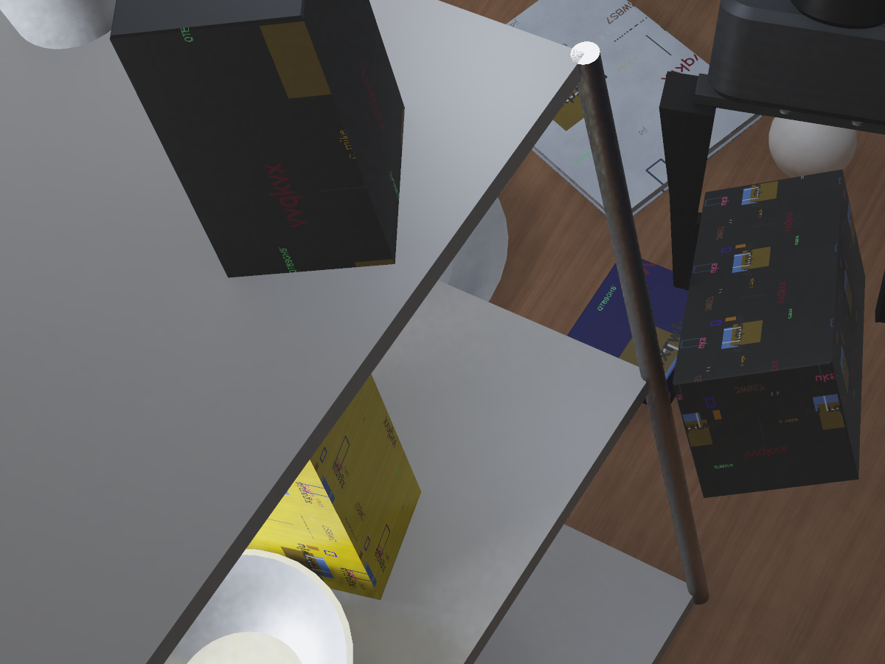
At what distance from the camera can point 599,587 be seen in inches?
47.91

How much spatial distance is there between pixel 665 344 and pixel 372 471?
392 mm

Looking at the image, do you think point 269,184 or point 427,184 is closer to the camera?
point 269,184

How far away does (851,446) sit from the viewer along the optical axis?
968 mm

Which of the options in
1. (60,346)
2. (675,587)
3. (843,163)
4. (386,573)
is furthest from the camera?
(843,163)

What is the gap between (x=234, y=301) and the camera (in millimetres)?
778

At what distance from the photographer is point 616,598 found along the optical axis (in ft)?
3.973

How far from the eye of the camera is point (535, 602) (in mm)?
1220

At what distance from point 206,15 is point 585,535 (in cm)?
63.5

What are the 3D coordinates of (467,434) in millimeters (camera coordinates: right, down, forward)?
(12, 50, 1009)

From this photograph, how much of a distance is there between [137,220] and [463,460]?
10.06 inches

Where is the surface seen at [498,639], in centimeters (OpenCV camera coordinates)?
(3.3, 18.1, 121.2)

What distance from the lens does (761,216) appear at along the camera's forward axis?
1085 millimetres

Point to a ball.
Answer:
[810, 147]

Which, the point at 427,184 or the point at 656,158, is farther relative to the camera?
the point at 656,158

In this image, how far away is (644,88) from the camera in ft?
4.652

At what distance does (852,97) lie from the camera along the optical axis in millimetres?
958

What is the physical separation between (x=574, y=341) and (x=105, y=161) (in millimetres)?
291
